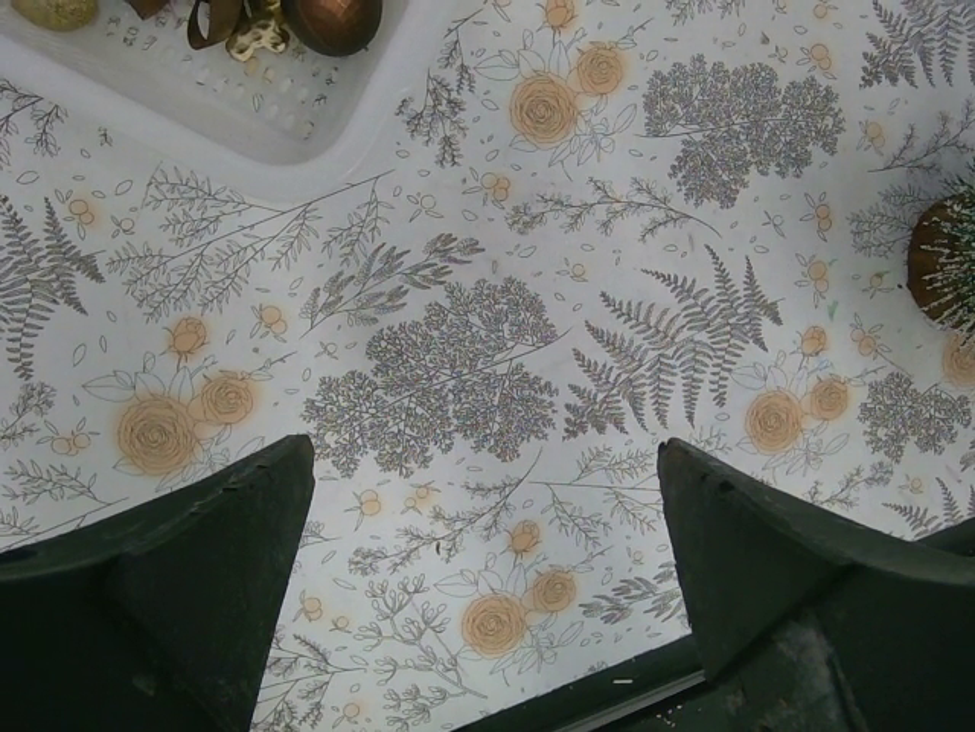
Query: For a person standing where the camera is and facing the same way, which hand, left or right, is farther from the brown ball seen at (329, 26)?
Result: right
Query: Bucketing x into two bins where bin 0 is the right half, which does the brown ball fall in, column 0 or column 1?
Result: column 1
